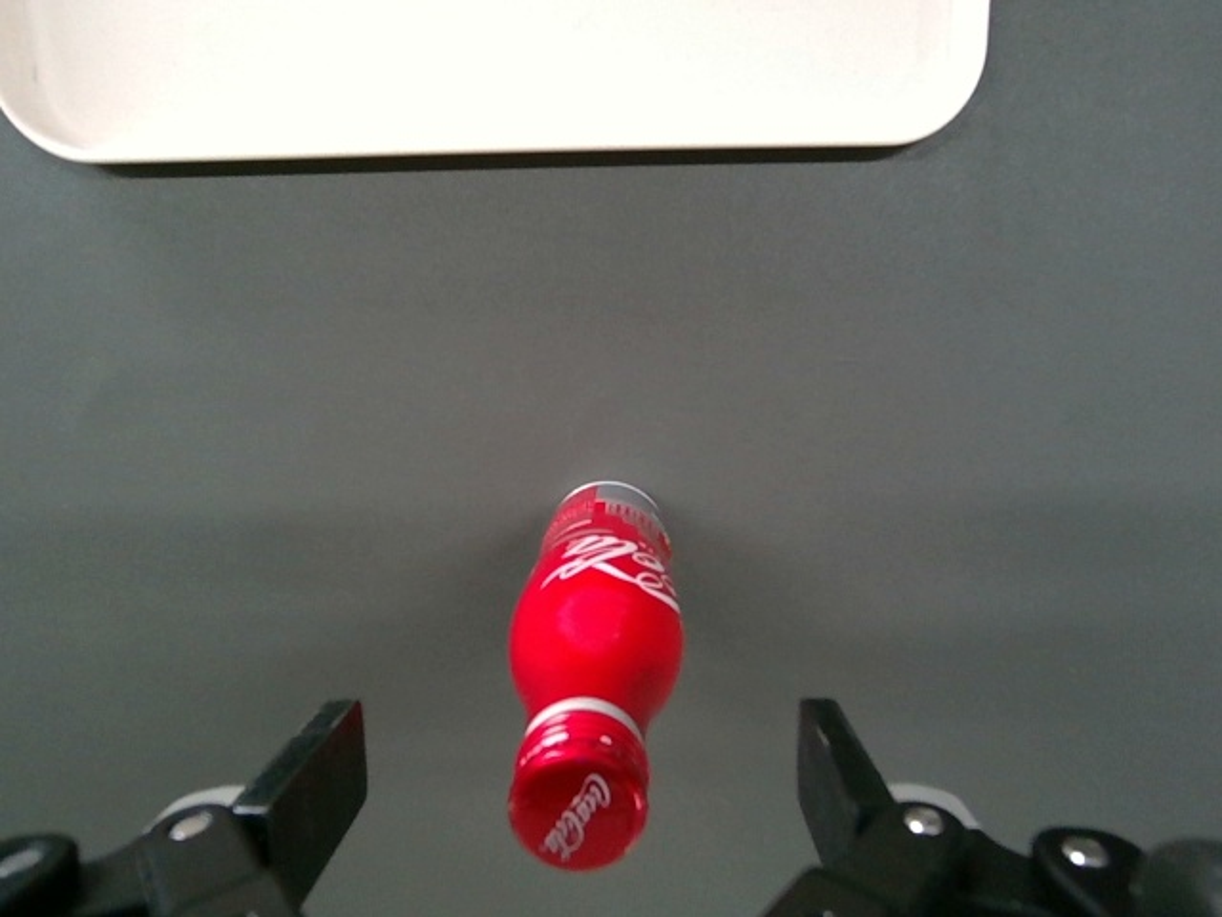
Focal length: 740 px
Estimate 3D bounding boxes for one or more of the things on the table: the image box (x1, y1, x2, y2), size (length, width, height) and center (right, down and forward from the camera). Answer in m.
1. red Coca-Cola bottle: [508, 481, 684, 869], [0.047, 0.041, 0.180], [-0.005, 0.042, 0.234] m

